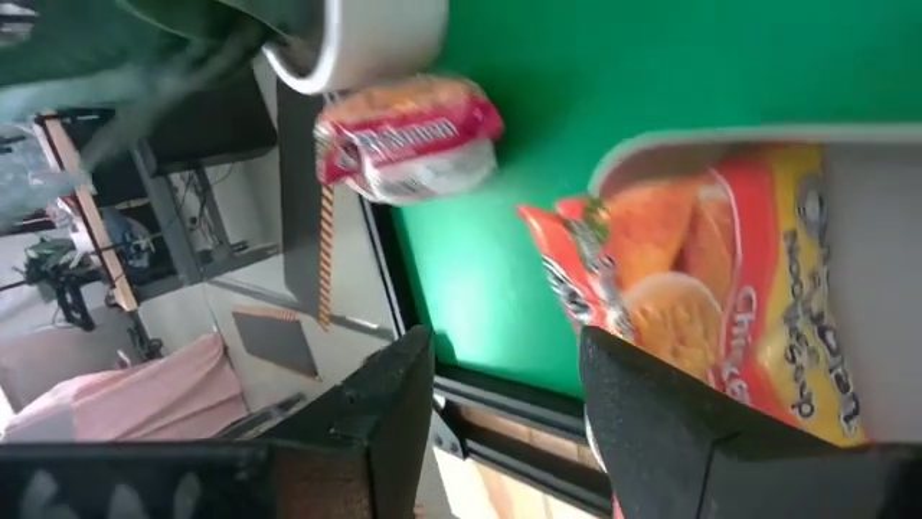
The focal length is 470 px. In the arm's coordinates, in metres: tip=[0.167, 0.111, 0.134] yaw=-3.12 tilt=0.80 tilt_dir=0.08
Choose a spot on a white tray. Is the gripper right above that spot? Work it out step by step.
White tray: pixel (865, 160)
Spot straight below the gripper: (589, 298)
Gap right in the image ≈ 0.041 m
Gap up in the image ≈ 0.030 m
Image right, in the arm's axes = (cos(yaw), sin(yaw)) = (cos(-3.12), sin(-3.12)) = (-1.000, -0.022)
Image up, in the arm's axes = (-sin(yaw), cos(yaw)) = (0.022, -1.000)
Move = gap right * image right + gap up * image up = 0.041 * (-1.000, -0.022) + 0.030 * (0.022, -1.000) = (-0.040, -0.031) m
New position = tip + move = (0.167, 0.111) + (-0.040, -0.031) = (0.127, 0.080) m
Length of the move = sqrt((-0.040)^2 + (-0.031)^2) = 0.051 m
Lined up (within 0.02 m)? 0.051 >= 0.02, so no
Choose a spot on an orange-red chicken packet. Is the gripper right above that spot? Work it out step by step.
Orange-red chicken packet: pixel (692, 274)
Spot straight below the gripper: (589, 298)
Gap right in the image ≈ 0.017 m
Gap up in the image ≈ 0.005 m
Image right, in the arm's axes = (cos(yaw), sin(yaw)) = (cos(-3.12), sin(-3.12)) = (-1.000, -0.022)
Image up, in the arm's axes = (-sin(yaw), cos(yaw)) = (0.022, -1.000)
Move = gap right * image right + gap up * image up = 0.017 * (-1.000, -0.022) + 0.005 * (0.022, -1.000) = (-0.017, -0.005) m
New position = tip + move = (0.167, 0.111) + (-0.017, -0.005) = (0.150, 0.106) m
Length of the move = sqrt((-0.017)^2 + (-0.005)^2) = 0.018 m
Lined up (within 0.02 m)? 0.018 < 0.02, so yes
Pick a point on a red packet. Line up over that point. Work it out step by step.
Red packet: pixel (406, 137)
Spot straight below the gripper: (589, 298)
Gap right in the image ≈ -0.122 m
Gap up in the image ≈ 0.031 m
Image right, in the arm's axes = (cos(yaw), sin(yaw)) = (cos(-3.12), sin(-3.12)) = (-1.000, -0.022)
Image up, in the arm's axes = (-sin(yaw), cos(yaw)) = (0.022, -1.000)
Move = gap right * image right + gap up * image up = -0.122 * (-1.000, -0.022) + 0.031 * (0.022, -1.000) = (0.123, -0.028) m
New position = tip + move = (0.167, 0.111) + (0.123, -0.028) = (0.290, 0.083) m
Length of the move = sqrt(0.123^2 + (-0.028)^2) = 0.126 m
Lined up already (within 0.02 m)? 0.126 >= 0.02, so no
